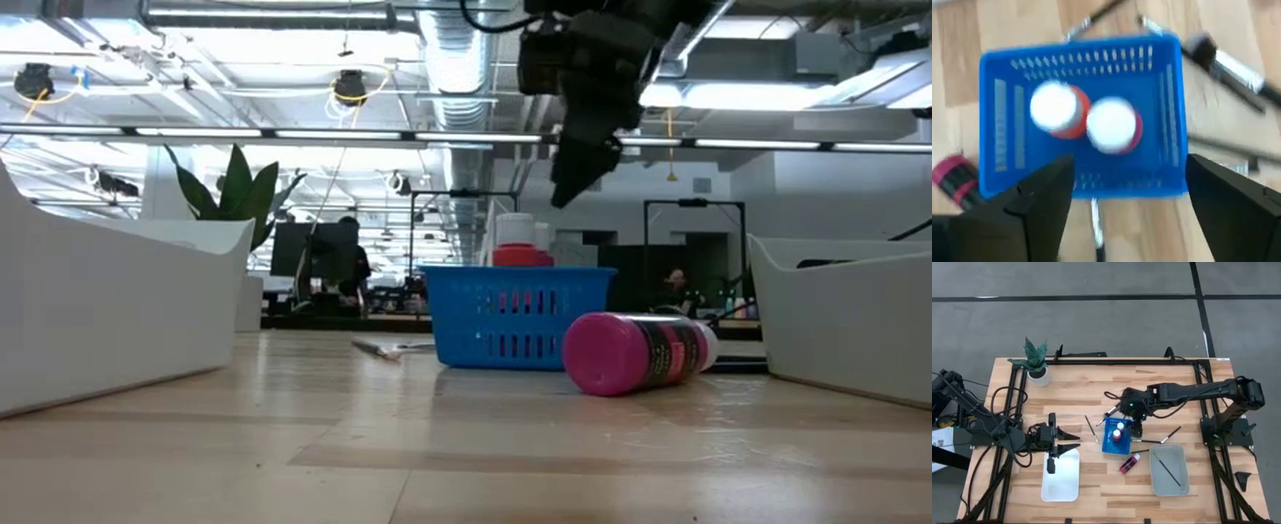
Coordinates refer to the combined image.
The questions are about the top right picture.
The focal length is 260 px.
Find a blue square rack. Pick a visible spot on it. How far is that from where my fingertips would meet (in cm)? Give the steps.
Where the fingertips would meet: at (1131, 164), depth: about 10.9 cm
Blue square rack: at (1003, 110), depth: about 22.4 cm
Forward = object depth - fingertip depth = 22.4 - 10.9 = 11.5 cm
Right of the fingertips: about -10.0 cm
Down from the fingertips: about -2.7 cm
Distance = sqrt(forward^2 + right^2 + down^2) = sqrt(11.5^2 + (-10.0)^2 + (-2.7)^2) = 15.5 cm
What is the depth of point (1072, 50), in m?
0.199
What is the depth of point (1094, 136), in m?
0.143
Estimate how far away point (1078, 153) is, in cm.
24.3
